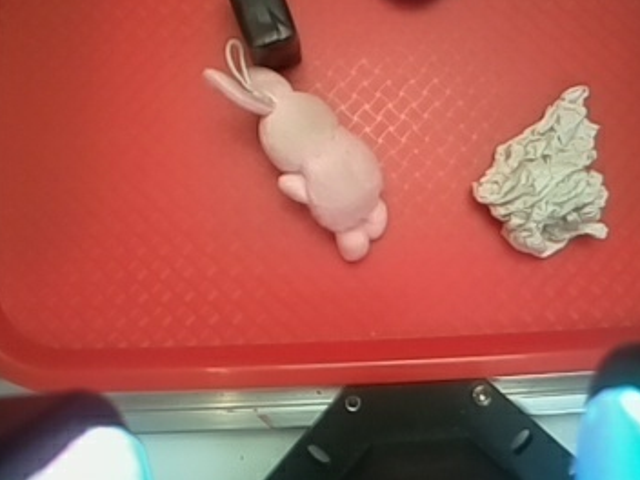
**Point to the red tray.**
column 39, row 302

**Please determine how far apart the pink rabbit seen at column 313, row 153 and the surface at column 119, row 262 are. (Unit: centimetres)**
11.5 cm.

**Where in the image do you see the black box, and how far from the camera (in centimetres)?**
column 260, row 8, 25.6 cm

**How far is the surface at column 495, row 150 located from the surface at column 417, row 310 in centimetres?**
8.7 cm.

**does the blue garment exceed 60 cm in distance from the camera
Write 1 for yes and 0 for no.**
Not in view.

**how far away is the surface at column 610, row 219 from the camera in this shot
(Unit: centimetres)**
28.3 cm.

